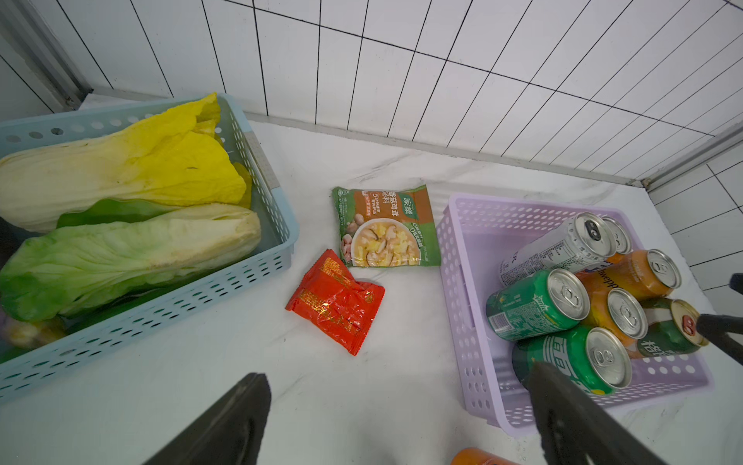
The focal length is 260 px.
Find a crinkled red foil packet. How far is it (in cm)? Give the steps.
Position in the image: (335, 299)
Opposite edges: (304, 276), (372, 323)
Size in the image = √((372 - 304)² + (323 - 276)²) = 83 px
Physical size ≈ 9.7 cm
Depth = focal length · physical size / size in the image = 260 · 9.7 / 83 = 30.4 cm
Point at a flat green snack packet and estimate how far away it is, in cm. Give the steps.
Position in the image: (386, 227)
Opposite edges: (339, 227), (434, 225)
Size in the image = √((434 - 339)² + (227 - 225)²) = 95 px
Physical size ≈ 14.1 cm
Depth = focal length · physical size / size in the image = 260 · 14.1 / 95 = 38.6 cm
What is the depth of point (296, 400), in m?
0.273
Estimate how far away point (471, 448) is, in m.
0.292
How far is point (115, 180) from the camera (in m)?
0.243
